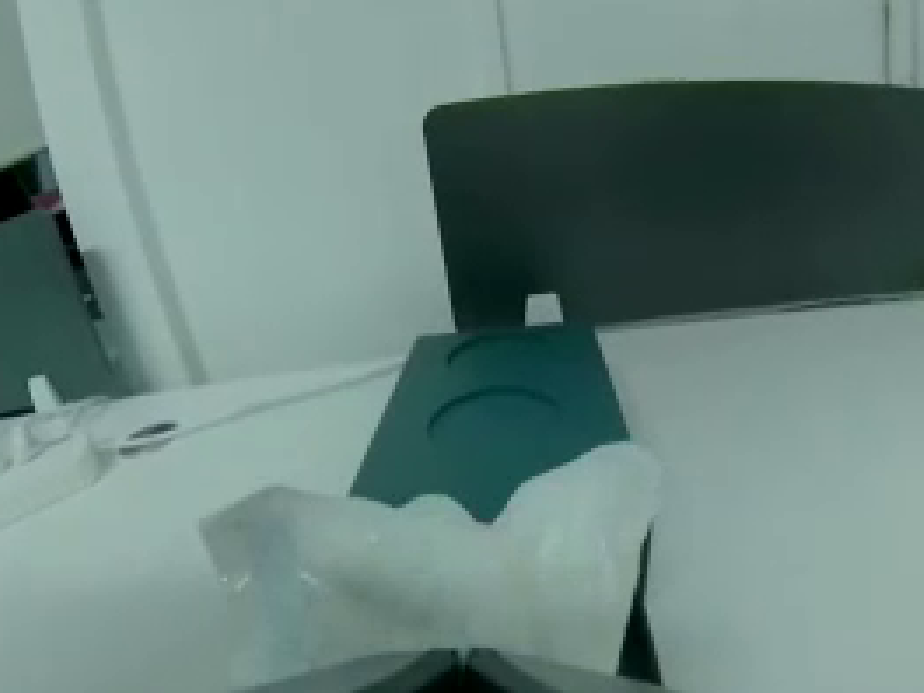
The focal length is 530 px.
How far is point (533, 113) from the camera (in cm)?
46.2
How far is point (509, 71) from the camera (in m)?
0.54
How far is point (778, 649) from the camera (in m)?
0.23
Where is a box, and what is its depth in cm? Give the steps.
Position in the image: (491, 418)
Edge pixels: (375, 433), (619, 415)
Size in the image = sqrt((619 - 375)**2 + (433 - 415)**2) = 245 px
Physical size ~ 14.9 cm
Depth = focal length * physical size / size in the image = 530 * 14.9 / 245 = 32.2 cm
